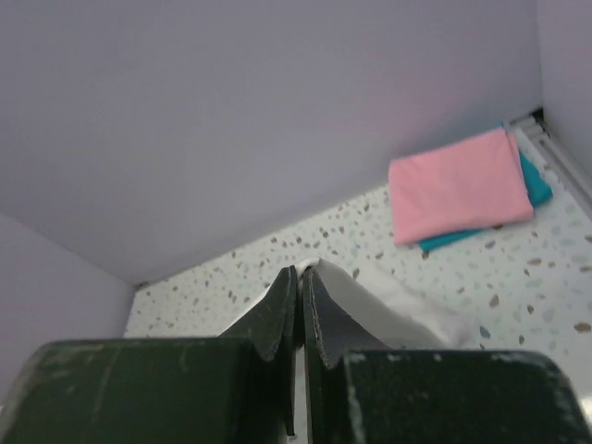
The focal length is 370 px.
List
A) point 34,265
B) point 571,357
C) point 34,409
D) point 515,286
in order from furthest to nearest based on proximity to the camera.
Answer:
point 34,265 > point 515,286 > point 571,357 > point 34,409

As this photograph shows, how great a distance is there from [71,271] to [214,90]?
687 mm

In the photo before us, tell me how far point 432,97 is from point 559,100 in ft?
0.71

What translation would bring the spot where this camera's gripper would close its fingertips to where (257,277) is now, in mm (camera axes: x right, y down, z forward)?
(-108, 102, 721)

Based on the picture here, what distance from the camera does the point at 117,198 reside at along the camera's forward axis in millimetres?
860

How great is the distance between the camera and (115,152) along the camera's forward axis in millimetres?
759

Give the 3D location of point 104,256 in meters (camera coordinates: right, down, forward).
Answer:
(-0.568, 0.082, 1.028)

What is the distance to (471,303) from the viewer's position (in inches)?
23.07

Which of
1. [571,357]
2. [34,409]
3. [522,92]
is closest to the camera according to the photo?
[34,409]

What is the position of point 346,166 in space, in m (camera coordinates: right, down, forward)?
(0.096, -0.137, 0.819)

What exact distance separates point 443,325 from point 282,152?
1.516 feet

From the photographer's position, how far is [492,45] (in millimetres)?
629

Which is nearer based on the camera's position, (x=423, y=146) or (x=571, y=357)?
(x=571, y=357)

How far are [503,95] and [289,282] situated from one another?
758 mm

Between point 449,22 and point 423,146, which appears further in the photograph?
point 423,146

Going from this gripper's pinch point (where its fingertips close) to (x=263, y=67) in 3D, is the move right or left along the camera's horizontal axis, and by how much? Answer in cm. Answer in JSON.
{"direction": "left", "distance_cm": 7.0}

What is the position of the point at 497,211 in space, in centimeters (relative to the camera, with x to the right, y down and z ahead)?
(32.5, -2.8, 60.7)

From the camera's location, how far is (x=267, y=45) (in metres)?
0.61

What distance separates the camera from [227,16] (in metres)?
0.57

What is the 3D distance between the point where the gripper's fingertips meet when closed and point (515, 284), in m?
0.54

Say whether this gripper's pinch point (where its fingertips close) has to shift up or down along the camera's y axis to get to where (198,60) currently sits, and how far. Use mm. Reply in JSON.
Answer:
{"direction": "up", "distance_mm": 306}

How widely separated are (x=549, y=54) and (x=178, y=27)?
622mm

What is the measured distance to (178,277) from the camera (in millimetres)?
1035

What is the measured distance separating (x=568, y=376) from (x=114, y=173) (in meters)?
0.89

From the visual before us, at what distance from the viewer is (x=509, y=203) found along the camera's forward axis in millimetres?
600

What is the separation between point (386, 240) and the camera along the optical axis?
740mm

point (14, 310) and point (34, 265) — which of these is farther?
point (34, 265)
